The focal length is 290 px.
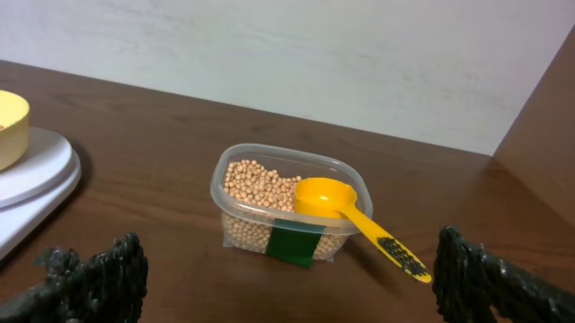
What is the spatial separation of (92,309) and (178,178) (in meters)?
0.32

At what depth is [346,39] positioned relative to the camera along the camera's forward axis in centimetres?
55.7

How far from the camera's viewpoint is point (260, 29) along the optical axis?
0.54 m

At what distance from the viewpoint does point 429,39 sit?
566 mm

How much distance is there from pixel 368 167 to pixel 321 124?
164 mm

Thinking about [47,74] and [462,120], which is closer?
[47,74]

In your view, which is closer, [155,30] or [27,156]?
[27,156]

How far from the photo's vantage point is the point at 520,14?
55.3 cm

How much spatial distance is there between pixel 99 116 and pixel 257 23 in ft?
1.04

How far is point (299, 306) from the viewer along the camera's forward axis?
26.1cm

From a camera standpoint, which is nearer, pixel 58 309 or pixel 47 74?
pixel 58 309

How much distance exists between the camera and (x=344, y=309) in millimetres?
267

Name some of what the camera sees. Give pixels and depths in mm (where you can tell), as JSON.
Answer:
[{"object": "bright yellow scoop", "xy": [325, 197], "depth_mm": 290}, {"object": "green label", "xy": [294, 242], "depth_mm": 280}, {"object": "clear tub", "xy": [218, 187]}]

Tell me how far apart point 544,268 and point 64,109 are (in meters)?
0.75

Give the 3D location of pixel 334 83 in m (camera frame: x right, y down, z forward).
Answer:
(0.103, -0.157, 0.601)

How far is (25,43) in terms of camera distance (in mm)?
532

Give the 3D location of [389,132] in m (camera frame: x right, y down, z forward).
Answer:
(0.239, -0.063, 0.664)

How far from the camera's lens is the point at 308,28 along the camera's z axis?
1.786ft
